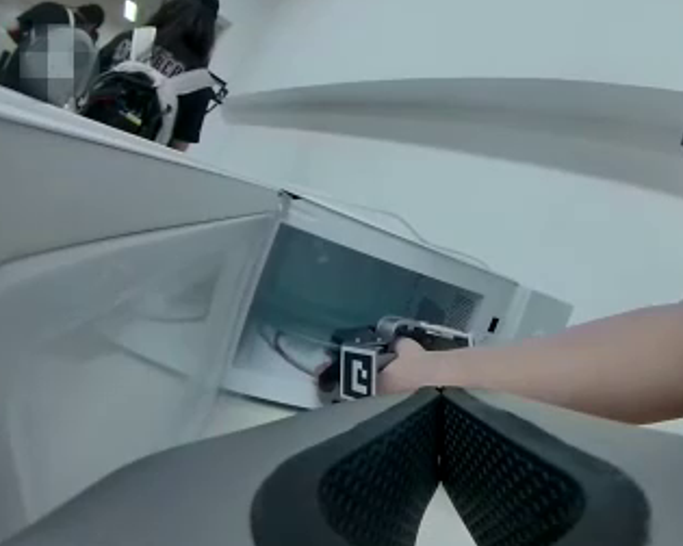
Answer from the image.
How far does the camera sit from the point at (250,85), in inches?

78.3

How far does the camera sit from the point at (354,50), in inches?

45.6

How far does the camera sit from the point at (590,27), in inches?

18.5

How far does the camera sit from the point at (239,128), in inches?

93.6

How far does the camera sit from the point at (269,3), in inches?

98.1

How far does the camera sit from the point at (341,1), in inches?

54.9

